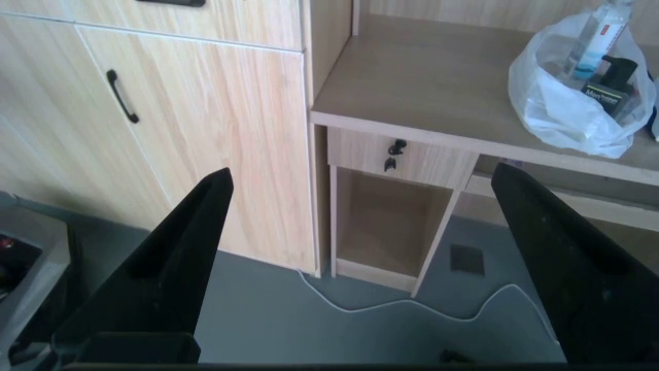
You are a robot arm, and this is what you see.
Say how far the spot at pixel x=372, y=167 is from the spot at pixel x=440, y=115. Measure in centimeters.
Around 16.9 centimeters.
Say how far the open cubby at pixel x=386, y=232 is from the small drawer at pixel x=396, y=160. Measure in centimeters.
Around 48.1 centimeters.
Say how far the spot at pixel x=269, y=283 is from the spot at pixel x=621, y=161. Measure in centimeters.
Around 95.6 centimeters.
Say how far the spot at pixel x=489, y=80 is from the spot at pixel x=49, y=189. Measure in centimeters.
Around 138.9 centimeters.
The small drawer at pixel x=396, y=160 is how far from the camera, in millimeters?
Around 691 millimeters.
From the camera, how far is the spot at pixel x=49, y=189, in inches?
Around 46.1 inches.
